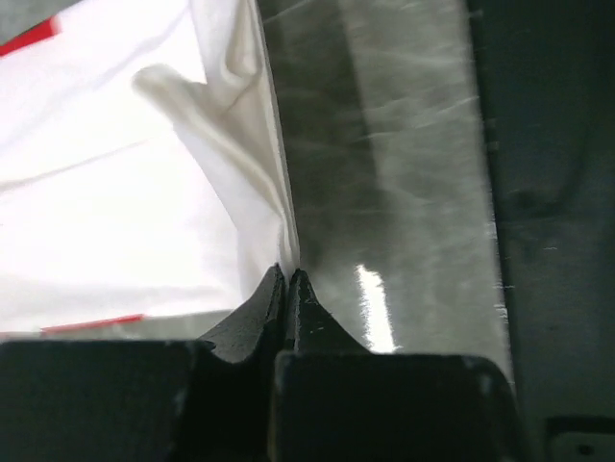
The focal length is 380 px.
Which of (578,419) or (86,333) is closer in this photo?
(578,419)

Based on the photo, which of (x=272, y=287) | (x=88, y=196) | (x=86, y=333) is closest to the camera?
(x=272, y=287)

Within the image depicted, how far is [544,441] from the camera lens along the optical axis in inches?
7.97

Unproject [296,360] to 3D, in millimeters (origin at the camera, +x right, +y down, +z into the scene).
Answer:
(-1, 11, 33)

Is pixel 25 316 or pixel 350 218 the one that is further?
pixel 25 316

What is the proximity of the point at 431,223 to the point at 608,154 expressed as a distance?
0.277 ft

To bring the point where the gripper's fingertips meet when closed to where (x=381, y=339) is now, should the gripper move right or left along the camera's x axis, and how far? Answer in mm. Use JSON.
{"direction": "right", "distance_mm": 51}

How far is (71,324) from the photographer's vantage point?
313 mm

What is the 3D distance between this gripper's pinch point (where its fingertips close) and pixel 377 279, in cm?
8.6

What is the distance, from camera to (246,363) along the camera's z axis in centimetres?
5.8

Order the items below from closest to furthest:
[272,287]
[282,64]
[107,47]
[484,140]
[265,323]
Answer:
[265,323], [272,287], [484,140], [282,64], [107,47]

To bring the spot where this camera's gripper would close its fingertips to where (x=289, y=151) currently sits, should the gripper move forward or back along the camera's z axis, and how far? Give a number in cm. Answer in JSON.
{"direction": "forward", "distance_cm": 7.6}

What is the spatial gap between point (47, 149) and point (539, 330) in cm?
35.6

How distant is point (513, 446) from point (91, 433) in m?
0.033

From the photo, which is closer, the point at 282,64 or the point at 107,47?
the point at 282,64

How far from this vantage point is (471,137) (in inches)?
7.57

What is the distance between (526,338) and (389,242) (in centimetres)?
8.7

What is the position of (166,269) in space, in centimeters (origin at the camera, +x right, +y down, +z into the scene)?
(-10.0, 2.6, 27.0)

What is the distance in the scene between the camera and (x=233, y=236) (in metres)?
0.247

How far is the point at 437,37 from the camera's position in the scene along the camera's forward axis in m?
0.190

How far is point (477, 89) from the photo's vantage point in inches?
7.39

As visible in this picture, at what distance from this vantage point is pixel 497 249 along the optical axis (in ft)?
0.646

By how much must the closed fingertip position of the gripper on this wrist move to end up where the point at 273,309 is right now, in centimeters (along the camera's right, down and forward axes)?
(-0.3, 0.3, -4.8)

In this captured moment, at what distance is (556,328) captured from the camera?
7.54 inches

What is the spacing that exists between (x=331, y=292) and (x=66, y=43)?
0.257 m

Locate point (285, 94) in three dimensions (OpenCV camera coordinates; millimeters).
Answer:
(-12, -81, 221)

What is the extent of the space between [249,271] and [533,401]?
179 millimetres
